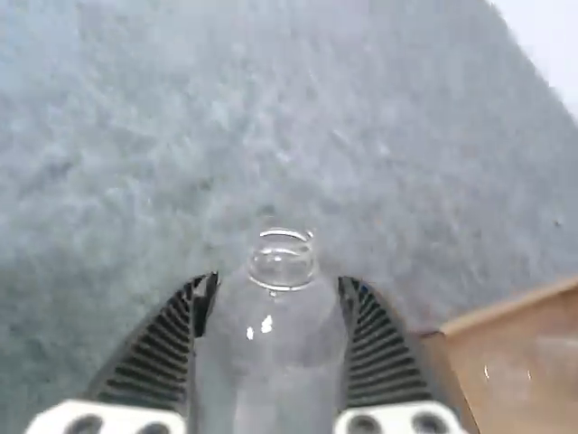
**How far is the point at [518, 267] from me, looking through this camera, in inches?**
14in

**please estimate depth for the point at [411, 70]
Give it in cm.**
42cm

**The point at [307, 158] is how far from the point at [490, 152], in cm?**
21cm

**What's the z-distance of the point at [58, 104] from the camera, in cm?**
28cm

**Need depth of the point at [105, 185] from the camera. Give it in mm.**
258mm

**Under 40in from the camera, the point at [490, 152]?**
yep

